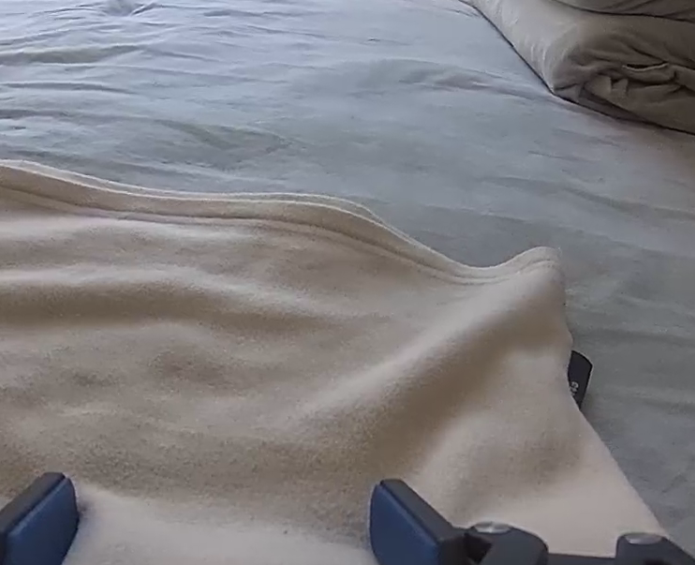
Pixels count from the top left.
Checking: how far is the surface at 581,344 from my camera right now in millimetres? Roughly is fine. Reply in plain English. Maybe 271 millimeters.
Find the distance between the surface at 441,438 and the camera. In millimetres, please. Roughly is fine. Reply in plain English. That's 190 millimeters.
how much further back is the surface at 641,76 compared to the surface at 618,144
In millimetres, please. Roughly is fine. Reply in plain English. My estimate is 86 millimeters.
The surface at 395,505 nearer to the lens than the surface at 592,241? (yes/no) Yes.
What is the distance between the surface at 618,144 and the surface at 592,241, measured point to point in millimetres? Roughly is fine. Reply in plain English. I get 200 millimeters.
